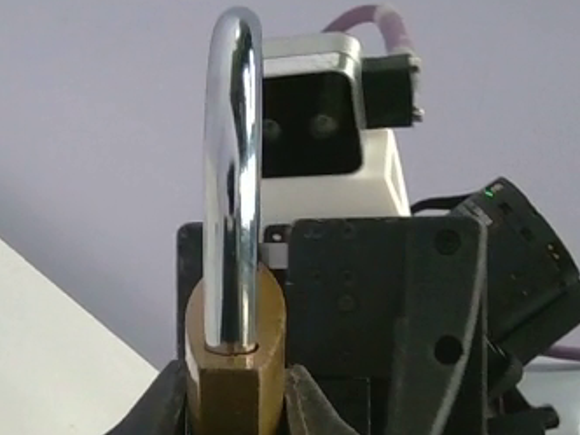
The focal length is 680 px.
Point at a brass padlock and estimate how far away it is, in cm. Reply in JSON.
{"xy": [234, 310], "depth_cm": 9.7}
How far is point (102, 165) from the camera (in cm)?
72.8
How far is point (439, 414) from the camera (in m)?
0.174
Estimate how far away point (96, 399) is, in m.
0.588
